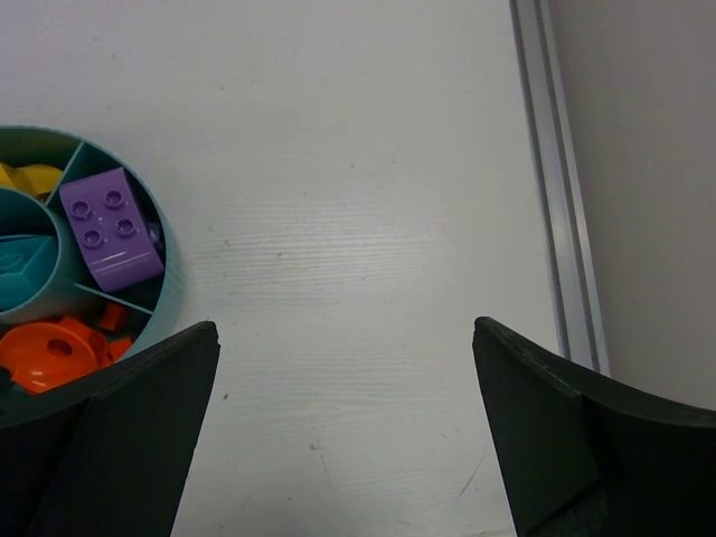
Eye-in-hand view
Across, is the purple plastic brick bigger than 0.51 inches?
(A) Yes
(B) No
A

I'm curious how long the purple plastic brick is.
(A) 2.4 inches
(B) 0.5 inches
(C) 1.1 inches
A

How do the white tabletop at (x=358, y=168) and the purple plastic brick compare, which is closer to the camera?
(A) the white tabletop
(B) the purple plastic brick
B

